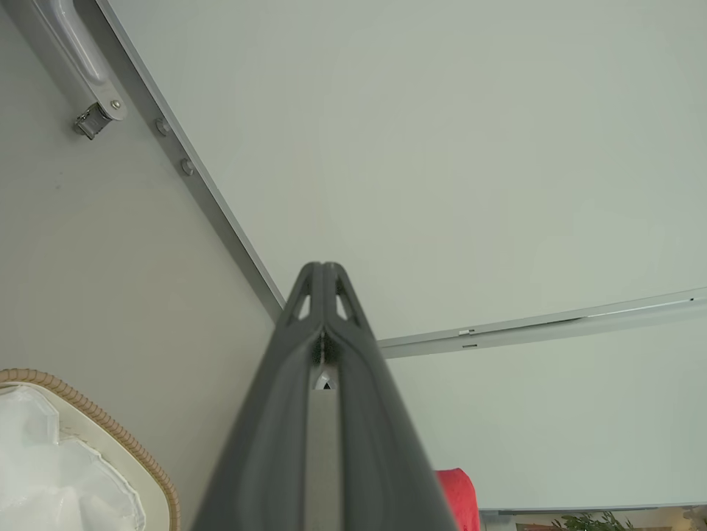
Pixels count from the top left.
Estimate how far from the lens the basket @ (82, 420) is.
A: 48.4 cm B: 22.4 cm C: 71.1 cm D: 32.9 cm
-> D
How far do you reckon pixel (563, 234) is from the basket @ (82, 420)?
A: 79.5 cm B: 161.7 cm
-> A
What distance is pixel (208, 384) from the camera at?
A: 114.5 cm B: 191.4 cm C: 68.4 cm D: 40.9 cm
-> C
